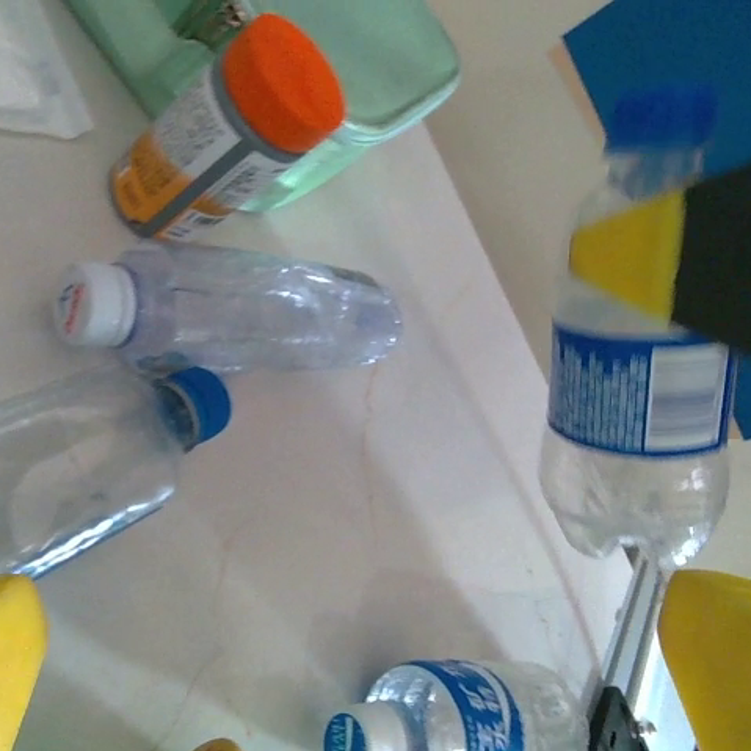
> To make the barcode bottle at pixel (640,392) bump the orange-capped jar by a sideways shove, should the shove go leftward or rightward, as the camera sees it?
leftward
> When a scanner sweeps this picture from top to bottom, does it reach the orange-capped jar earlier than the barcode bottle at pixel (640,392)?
yes
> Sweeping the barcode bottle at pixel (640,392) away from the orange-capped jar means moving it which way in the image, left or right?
right
